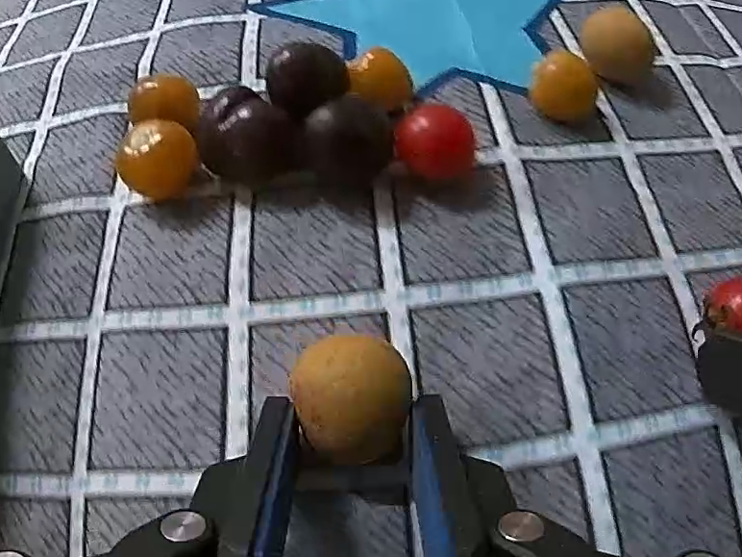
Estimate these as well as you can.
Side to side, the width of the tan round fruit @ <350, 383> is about 2.3 cm.
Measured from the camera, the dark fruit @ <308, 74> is 16.2 cm away.
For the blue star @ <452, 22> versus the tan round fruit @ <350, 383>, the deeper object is the blue star.
